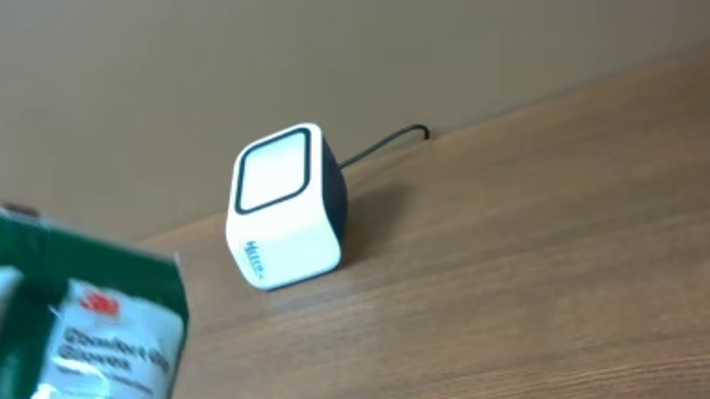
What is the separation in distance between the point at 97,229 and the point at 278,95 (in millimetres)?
310

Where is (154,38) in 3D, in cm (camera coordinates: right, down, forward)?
(-19.9, -16.1, 61.0)

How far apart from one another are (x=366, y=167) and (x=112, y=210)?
12.87 inches

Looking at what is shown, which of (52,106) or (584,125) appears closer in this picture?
(584,125)

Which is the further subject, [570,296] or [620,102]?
[620,102]

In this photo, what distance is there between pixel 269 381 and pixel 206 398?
0.05 metres

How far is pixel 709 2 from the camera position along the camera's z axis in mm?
510

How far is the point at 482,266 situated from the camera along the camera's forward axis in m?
0.40

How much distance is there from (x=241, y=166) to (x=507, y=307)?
277mm

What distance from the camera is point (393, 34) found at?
0.57 meters

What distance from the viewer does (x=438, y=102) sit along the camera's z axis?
1.962ft

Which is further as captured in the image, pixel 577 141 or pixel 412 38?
pixel 412 38

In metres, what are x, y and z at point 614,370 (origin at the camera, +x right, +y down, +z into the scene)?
(0.128, 0.084, 0.288)

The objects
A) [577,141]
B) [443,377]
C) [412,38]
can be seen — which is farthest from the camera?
[412,38]

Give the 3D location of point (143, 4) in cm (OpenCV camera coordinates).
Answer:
(-20.5, -18.9, 59.5)

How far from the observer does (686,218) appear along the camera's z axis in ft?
1.17

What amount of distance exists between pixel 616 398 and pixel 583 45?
1.207ft

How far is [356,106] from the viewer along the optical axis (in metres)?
0.61

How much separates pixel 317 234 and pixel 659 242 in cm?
24.1

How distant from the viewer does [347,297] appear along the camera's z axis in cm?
44.4

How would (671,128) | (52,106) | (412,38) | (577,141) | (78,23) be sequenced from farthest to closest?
(52,106) → (78,23) → (412,38) → (577,141) → (671,128)

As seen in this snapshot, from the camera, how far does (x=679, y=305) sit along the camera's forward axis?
0.30 metres

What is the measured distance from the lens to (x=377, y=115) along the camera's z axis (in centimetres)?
61.6
